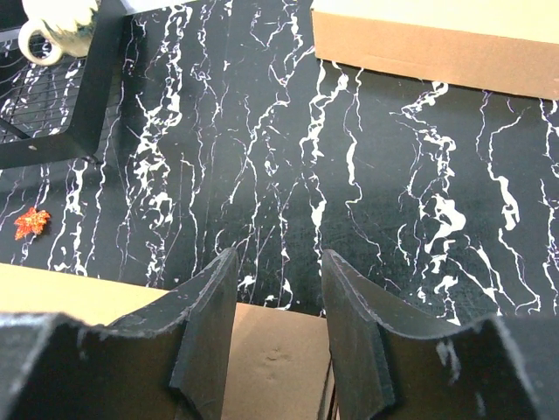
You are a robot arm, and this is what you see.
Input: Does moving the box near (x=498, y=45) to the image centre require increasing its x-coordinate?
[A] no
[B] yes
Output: A
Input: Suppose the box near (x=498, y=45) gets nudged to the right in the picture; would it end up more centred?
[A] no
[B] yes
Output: A
